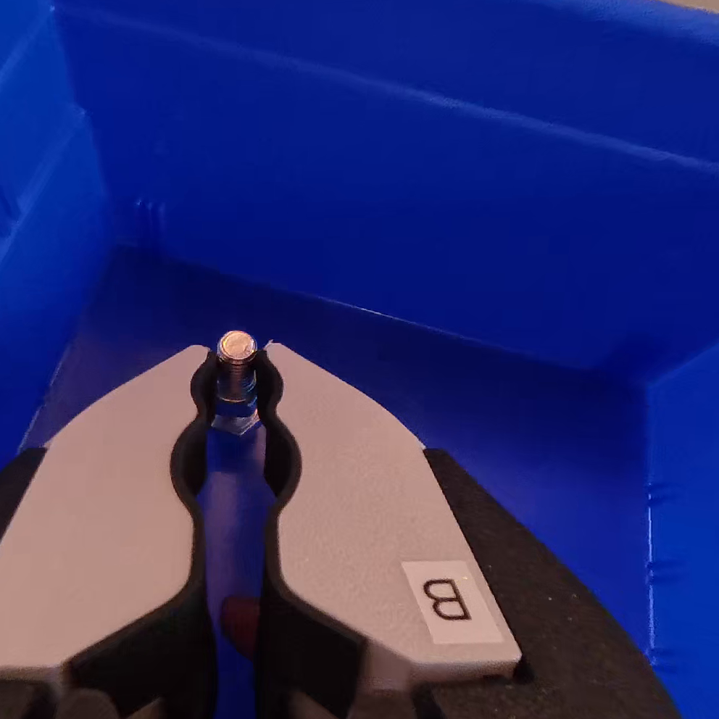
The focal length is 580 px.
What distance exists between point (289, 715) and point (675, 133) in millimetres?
156

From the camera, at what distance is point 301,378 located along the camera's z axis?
0.113m

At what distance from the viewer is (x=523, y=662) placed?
0.068 m

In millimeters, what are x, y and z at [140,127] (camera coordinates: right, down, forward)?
(-60, -63, 154)

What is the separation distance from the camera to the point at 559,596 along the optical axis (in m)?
0.077

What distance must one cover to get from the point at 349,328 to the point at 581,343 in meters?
0.072

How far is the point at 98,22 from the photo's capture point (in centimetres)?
13.2

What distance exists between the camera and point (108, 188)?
17.3 centimetres

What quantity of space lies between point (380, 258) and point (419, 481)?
0.104 meters

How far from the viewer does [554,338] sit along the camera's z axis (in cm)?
20.1

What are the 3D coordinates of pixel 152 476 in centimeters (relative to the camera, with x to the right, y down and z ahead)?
(-3.2, 1.8, 8.4)

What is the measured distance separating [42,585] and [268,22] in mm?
122

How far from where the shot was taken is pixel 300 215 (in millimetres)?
173

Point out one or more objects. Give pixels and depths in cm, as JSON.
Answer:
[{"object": "blue bin", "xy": [378, 117], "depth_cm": 14.6}, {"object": "nut", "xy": [237, 385], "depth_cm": 13.5}]

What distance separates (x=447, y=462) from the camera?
0.097 metres
